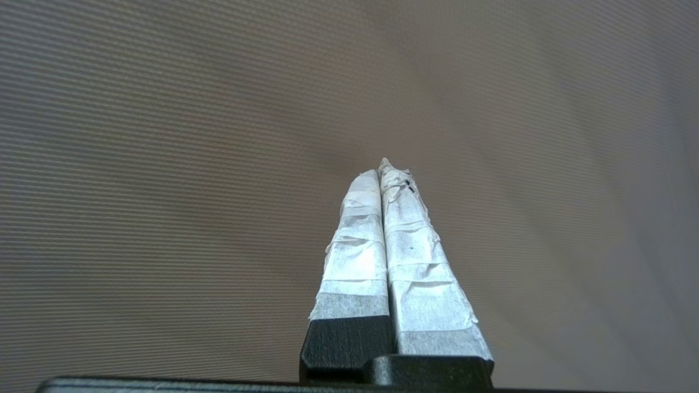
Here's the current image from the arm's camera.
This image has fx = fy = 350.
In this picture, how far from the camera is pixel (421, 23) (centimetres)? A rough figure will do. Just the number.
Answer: 18
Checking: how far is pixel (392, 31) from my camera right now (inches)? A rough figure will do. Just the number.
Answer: 7
